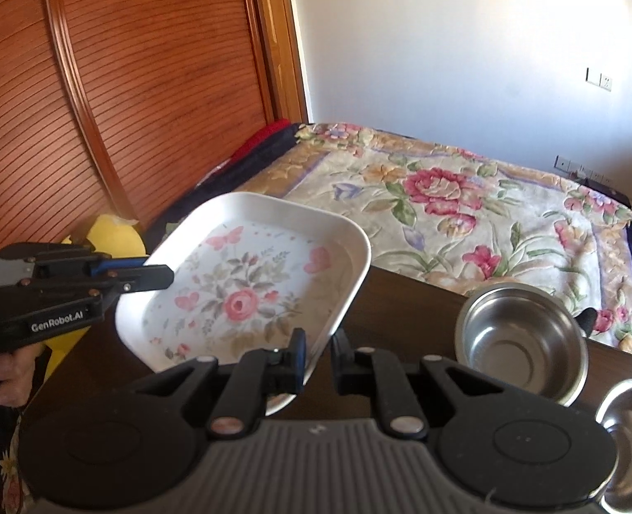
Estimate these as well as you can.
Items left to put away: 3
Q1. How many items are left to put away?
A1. 3 items.

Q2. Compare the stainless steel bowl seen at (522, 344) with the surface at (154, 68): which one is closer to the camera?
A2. stainless steel bowl seen at (522, 344)

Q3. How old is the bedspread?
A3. I can't tell its age from the photo.

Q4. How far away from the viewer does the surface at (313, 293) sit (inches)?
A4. 7

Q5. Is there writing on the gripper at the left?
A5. Yes, there is.

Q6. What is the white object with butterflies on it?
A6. It's a tray with a floral design.

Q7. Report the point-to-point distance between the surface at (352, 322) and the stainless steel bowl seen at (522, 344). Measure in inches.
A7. 7

